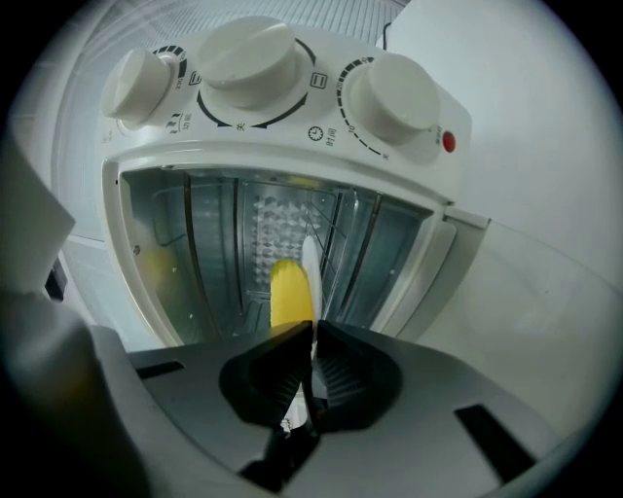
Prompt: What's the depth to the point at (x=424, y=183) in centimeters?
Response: I'd estimate 6.6 cm.

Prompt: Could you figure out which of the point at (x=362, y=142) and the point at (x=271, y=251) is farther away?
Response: That would be the point at (x=271, y=251).

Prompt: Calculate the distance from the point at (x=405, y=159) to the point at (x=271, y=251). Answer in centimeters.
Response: Straight line: 33.6 cm.

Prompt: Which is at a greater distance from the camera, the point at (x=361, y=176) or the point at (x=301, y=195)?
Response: The point at (x=301, y=195) is more distant.

